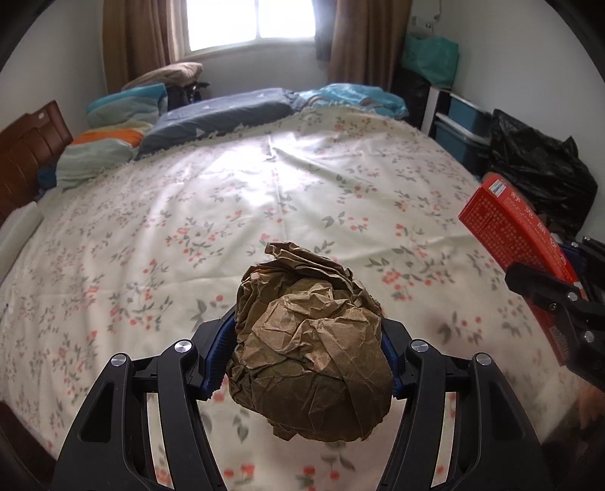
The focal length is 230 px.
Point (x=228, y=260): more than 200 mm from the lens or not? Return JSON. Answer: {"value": true}
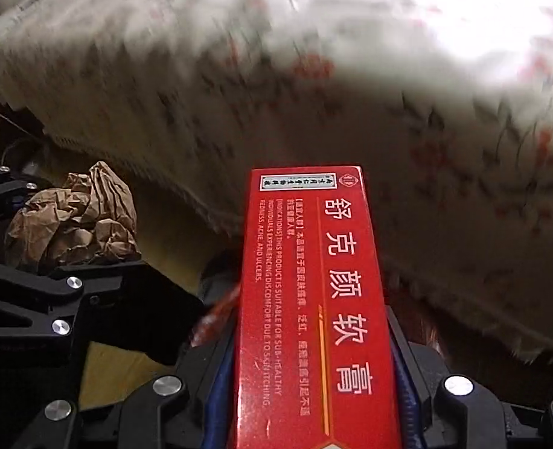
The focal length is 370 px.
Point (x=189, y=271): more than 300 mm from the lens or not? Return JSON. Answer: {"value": true}
